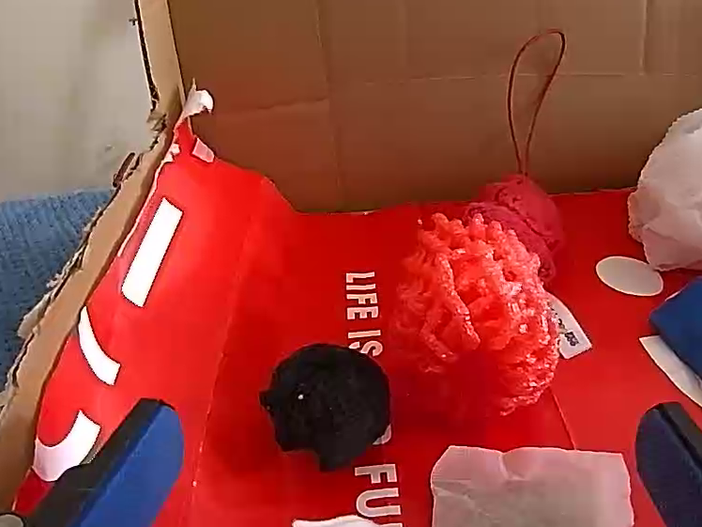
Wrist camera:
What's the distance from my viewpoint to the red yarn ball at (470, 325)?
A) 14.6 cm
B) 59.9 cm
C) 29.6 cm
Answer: A)
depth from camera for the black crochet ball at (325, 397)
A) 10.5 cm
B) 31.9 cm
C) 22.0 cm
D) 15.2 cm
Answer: D)
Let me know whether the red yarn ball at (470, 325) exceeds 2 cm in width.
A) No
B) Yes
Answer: B)
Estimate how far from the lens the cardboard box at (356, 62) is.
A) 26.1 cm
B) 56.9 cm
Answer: A)
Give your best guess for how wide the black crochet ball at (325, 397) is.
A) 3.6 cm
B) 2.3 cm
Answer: A)
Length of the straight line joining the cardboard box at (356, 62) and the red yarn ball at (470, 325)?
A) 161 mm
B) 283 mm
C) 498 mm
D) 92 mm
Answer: A)
